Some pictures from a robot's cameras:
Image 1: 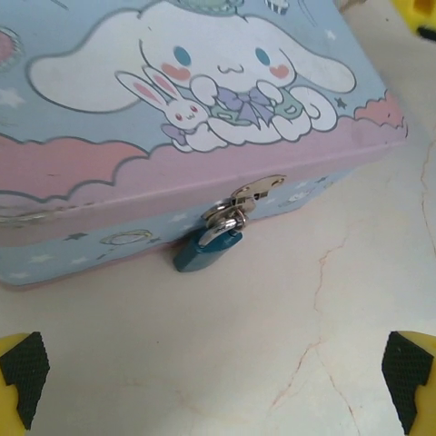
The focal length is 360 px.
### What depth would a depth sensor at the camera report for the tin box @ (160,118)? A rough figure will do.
That's 103 mm.

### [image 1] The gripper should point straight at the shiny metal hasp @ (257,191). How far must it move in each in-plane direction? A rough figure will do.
Move 16 mm right and 25 mm up.

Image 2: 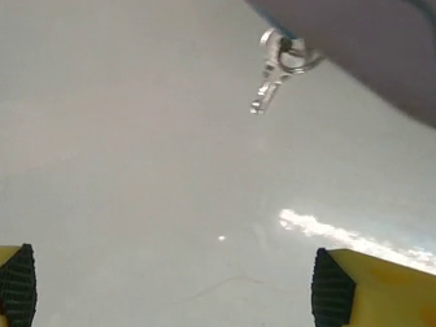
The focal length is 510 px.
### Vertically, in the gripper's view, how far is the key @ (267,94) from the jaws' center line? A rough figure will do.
Roughly 3 mm up.

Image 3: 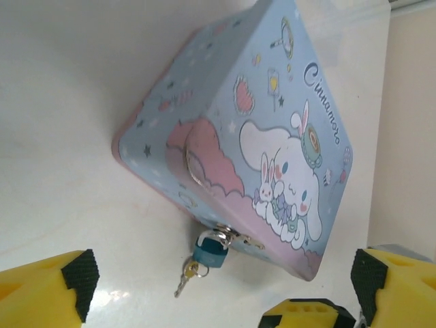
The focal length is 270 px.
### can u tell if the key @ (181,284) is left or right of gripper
Hmm, left.

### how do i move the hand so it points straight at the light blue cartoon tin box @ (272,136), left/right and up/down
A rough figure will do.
29 mm right and 19 mm up.

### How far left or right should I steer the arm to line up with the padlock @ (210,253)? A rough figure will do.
8 mm left to line up with the padlock @ (210,253).

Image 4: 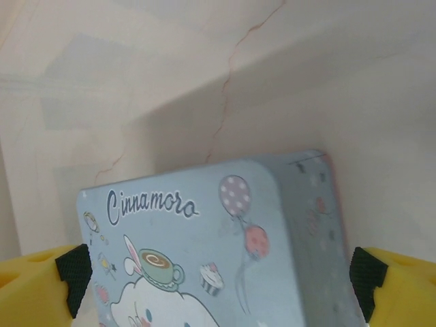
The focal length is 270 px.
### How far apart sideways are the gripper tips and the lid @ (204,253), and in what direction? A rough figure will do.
Around 7 mm left.

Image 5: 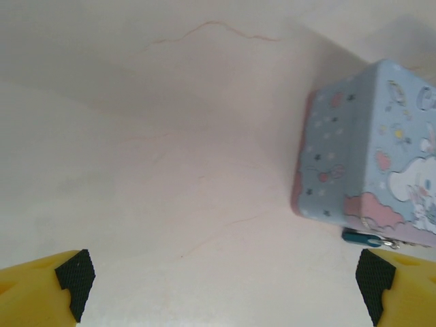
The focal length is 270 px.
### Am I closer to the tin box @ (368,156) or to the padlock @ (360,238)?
Go with the tin box.

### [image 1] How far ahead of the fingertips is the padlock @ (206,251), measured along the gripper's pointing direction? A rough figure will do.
The padlock @ (206,251) is 61 mm ahead.

